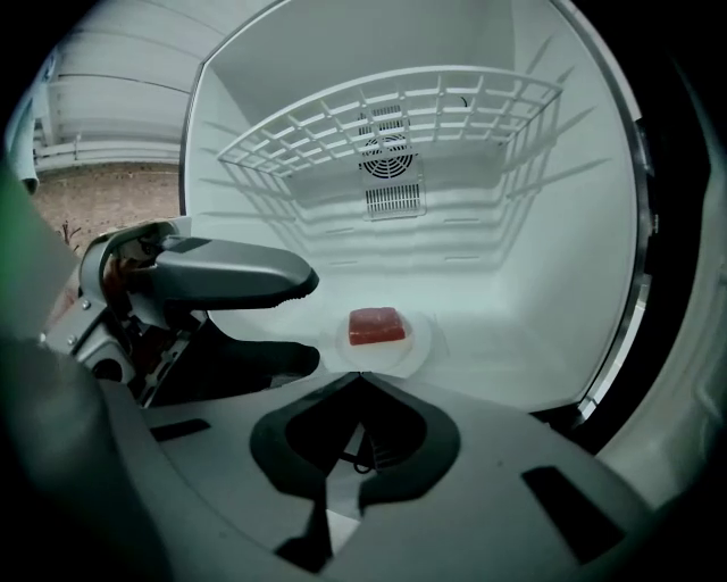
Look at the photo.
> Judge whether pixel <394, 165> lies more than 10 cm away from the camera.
Yep
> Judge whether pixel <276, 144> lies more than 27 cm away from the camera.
Nope
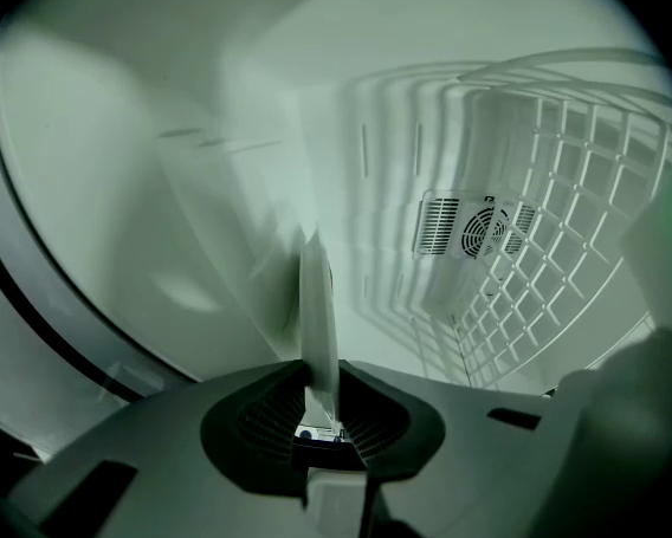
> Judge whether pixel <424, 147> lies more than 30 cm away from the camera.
Nope
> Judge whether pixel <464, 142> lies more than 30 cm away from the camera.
Nope
